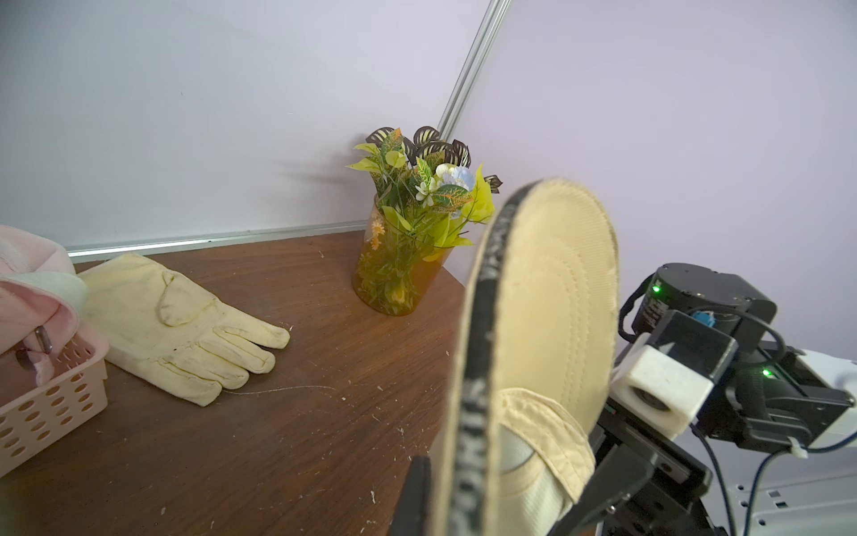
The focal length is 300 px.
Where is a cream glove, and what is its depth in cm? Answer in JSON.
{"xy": [183, 339], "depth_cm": 36.4}
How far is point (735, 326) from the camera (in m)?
0.211
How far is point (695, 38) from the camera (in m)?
0.464
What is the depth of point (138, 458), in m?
0.282
